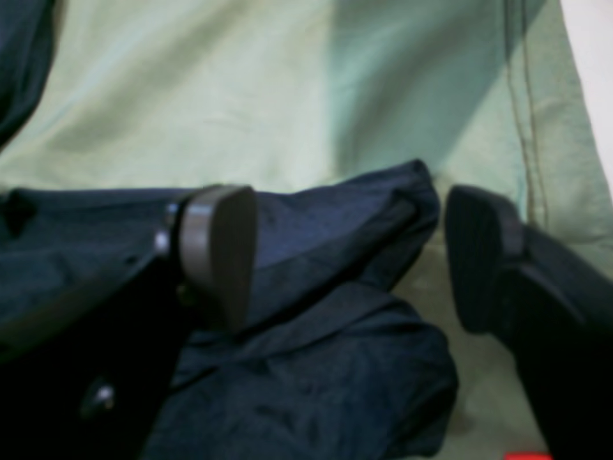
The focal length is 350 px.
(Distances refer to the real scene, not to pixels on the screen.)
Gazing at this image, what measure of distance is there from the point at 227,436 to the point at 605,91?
33.1 cm

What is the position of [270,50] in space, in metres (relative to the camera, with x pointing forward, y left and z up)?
(0.262, 0.025, 0.132)

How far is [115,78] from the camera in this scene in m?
0.27

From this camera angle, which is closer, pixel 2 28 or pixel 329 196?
pixel 329 196

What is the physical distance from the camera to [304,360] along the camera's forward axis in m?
0.19

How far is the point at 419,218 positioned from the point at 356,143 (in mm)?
69

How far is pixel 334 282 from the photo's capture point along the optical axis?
0.643 ft

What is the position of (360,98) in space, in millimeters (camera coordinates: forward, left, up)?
(242, -38, 92)

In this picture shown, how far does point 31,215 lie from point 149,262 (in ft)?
0.70

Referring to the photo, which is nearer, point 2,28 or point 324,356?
point 324,356

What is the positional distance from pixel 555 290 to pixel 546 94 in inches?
9.39

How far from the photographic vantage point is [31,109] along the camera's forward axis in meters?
0.27

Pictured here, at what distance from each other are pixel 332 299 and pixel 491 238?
0.13 m

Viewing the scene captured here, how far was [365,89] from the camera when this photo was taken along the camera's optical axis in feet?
0.80

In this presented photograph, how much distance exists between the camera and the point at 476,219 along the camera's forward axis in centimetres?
8.1

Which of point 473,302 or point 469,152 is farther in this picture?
point 469,152

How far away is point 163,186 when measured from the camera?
24.0cm

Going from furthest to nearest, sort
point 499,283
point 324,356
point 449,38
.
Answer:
point 449,38, point 324,356, point 499,283

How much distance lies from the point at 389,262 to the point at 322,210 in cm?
5.0

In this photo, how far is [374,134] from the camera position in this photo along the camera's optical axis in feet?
0.77

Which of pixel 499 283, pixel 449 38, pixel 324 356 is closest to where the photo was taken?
pixel 499 283

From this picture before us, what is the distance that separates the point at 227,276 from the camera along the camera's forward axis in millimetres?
84

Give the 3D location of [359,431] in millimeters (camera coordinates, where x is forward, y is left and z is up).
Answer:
(171, -27, -100)
